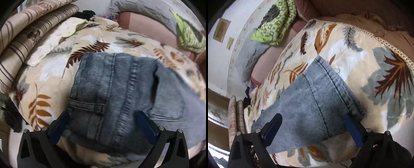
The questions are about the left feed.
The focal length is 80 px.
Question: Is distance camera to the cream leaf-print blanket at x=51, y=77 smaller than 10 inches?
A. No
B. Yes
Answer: B

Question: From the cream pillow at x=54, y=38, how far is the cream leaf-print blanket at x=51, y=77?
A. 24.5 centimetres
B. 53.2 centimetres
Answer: A

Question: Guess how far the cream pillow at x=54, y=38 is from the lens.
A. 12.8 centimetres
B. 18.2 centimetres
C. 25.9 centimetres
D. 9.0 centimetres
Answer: C

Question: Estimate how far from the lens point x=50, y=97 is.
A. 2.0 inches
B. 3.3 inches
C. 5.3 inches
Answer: C

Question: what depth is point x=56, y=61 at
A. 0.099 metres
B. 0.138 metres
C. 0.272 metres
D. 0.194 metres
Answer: D

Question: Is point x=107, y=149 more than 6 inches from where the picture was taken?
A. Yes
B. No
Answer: B

